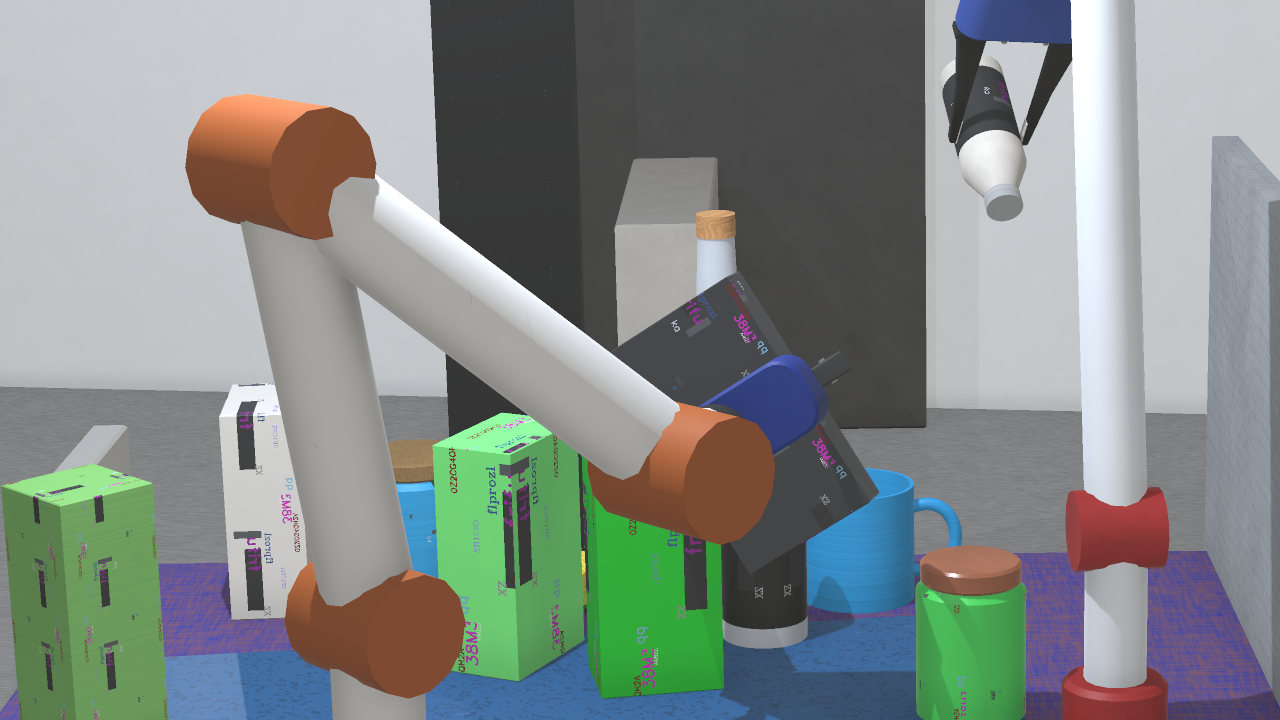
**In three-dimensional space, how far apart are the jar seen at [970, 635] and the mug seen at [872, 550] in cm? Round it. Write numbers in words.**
Twenty-eight centimetres

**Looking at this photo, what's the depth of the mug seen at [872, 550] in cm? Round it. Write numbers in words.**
Two hundred twenty-five centimetres

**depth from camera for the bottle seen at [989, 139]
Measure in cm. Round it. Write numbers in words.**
Two hundred forty-one centimetres

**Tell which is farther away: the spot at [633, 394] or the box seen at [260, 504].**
The box seen at [260, 504]

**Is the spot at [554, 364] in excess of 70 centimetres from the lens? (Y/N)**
Y

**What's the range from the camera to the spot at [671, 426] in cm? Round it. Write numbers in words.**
One hundred seventy-two centimetres

